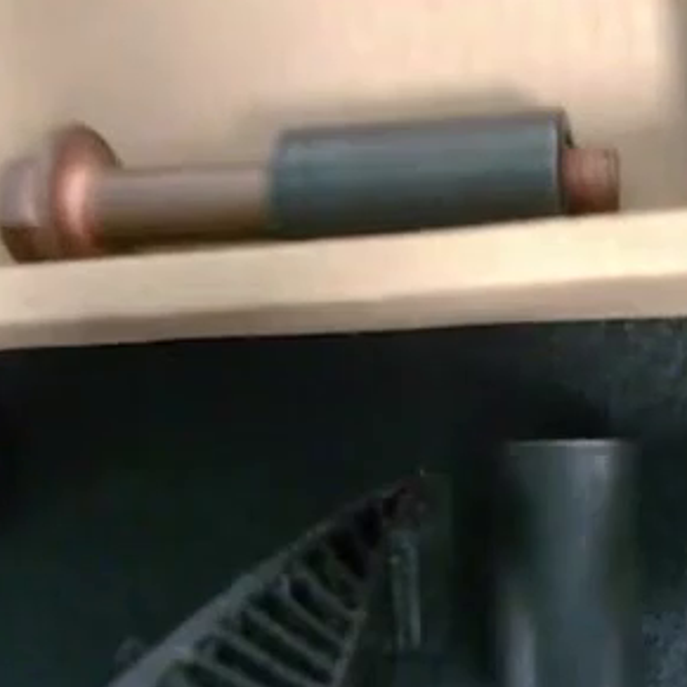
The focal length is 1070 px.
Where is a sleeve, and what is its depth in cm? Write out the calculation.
Position in the image: (567, 593)
Endpoints: (494, 596), (638, 596)
Size in pixels = 638 - 494 = 144 px
Actual size ≈ 1.8 cm
Distance from the camera = focal length * actual size / size in pixels = 1070 * 1.8 / 144 = 13.4 cm
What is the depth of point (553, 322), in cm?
14.8
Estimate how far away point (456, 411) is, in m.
0.150
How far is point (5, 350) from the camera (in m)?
0.161
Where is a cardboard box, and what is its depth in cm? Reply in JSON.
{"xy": [447, 282], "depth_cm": 10.1}
